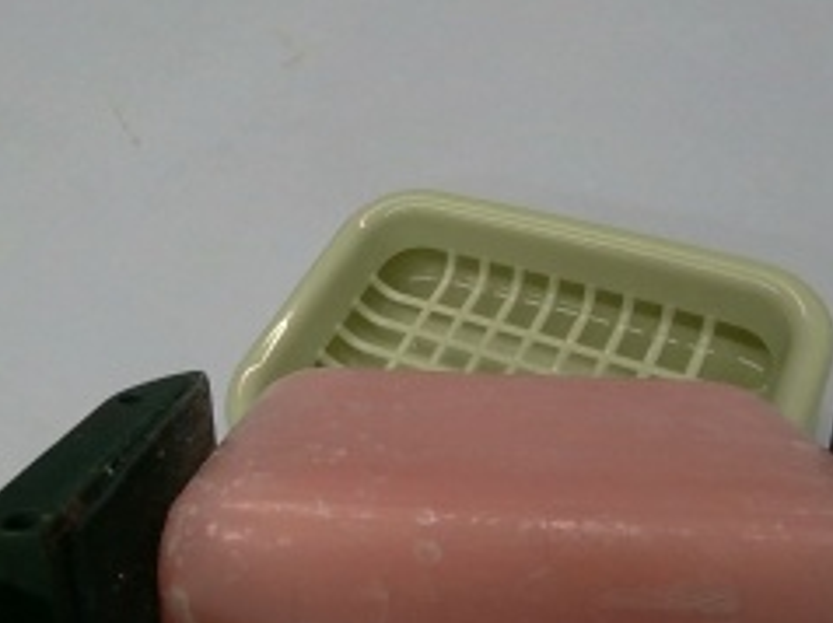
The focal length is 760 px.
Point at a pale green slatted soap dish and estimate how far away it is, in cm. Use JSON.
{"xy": [456, 285], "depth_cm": 20.2}
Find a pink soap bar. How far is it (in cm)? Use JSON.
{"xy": [502, 554], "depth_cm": 6.8}
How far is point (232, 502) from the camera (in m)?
0.071
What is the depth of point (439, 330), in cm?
19.5
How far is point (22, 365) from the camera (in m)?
0.244
